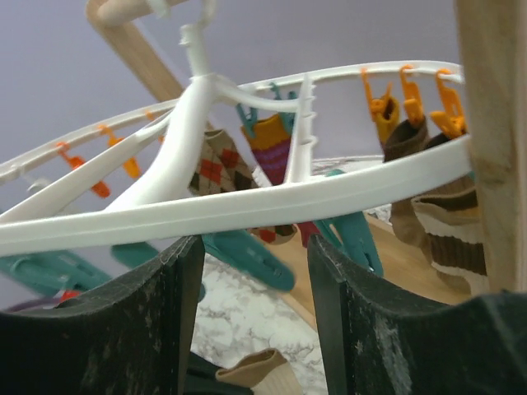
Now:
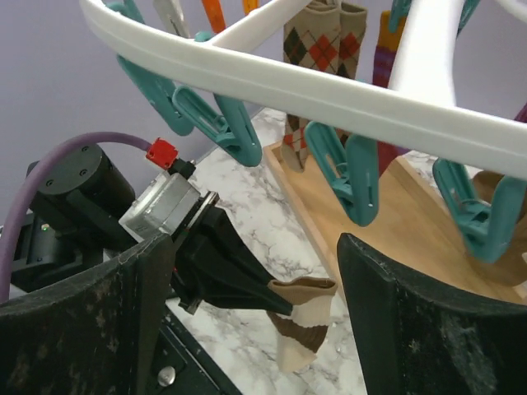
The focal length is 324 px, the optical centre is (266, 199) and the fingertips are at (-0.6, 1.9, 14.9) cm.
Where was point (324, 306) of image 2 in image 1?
[286, 378]
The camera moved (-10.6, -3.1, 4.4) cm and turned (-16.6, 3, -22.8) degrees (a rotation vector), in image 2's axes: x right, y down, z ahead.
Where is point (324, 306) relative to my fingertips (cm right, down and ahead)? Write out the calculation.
Match in image 1: (286, 378)
Lens distortion: small
Corrected for the turn = (286, 378) rotated by (16.6, -3, 22.8) degrees = (222, 264)
Shift in x = 222 − 324 = -102 px
Pixels from centre = 222 − 266 = -44 px
Depth = (focal length × move right − pixels from centre × move ahead) ÷ shift = (324 × (-10.6) − (-44) × 4.4) ÷ (-102) = (-3434.4 − (-193.6)) ÷ (-102) = -3240.8 ÷ (-102) = 31.8 cm
Right of the camera = (x − centre x) × depth ÷ focal length = (324 − 266) × 31.8 ÷ 324 = 5.7 cm
Down from the camera = (y − centre y) × depth ÷ focal length = (306 − 199) × 31.8 ÷ 324 = 10.5 cm
From the fingertips = (right, down, depth) − fingertips = (5.7, 10.5, 31.8) − (-0.6, 1.9, 14.9) = (6.3, 8.6, 16.9) cm
If I closed now, would that point be between the fingertips? no
